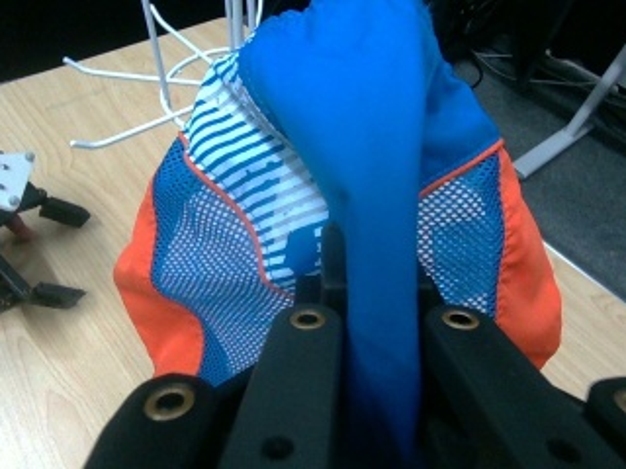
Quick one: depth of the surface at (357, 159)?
0.087 metres.
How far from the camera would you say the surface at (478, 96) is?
1.788 metres.
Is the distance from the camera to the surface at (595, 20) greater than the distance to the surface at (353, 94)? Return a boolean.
True
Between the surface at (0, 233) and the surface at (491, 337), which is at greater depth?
The surface at (0, 233).
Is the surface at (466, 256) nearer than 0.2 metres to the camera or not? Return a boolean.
True
